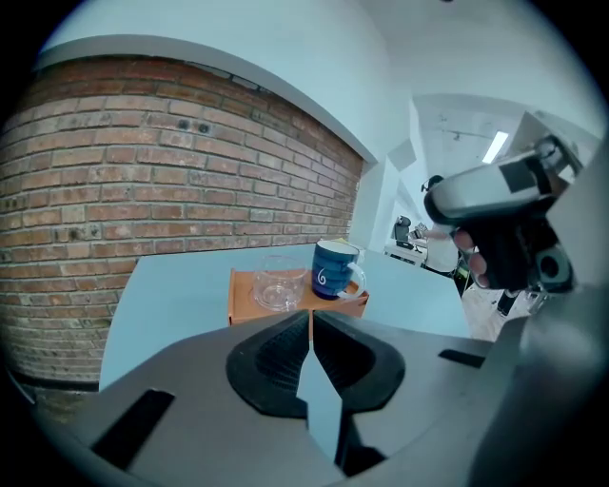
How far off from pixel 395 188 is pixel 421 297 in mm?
1066

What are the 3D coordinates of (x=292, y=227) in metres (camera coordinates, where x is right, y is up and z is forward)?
(-0.076, 0.071, 0.742)

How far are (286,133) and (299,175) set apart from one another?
0.676 ft

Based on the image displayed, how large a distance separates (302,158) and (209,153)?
0.419 metres

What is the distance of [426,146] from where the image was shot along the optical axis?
95.74 inches

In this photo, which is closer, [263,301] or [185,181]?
[263,301]

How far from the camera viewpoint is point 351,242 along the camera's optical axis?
3.747 ft

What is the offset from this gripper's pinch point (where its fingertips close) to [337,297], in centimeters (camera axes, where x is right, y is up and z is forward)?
(4.4, -4.4, 12.8)

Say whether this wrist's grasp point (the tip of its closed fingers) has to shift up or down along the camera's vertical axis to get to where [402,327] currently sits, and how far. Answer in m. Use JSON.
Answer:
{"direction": "down", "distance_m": 0.145}

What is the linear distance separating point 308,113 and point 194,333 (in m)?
0.857

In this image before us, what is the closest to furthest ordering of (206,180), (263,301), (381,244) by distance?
(263,301) → (206,180) → (381,244)

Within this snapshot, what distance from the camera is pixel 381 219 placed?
1.073 metres

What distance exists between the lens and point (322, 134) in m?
0.689

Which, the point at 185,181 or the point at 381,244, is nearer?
the point at 185,181

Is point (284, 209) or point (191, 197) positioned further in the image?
point (284, 209)

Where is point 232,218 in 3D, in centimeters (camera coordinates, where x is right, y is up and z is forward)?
(-29.1, 9.1, 52.1)

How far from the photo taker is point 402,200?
209.0 centimetres

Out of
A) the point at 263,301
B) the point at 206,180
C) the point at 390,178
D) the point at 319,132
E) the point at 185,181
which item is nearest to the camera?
the point at 263,301

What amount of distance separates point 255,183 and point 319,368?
0.611 metres

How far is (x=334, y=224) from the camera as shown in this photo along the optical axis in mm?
992

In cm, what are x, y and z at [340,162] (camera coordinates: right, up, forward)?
(21.3, 51.3, 84.9)

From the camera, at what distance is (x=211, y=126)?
1.186 feet

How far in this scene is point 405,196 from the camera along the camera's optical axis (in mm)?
1910

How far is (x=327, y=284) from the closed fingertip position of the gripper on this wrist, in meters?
0.118

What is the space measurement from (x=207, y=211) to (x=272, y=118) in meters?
0.466

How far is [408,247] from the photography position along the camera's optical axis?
51.61 inches

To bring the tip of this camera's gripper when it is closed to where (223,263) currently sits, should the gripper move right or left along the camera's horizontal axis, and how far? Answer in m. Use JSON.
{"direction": "left", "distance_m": 0.281}
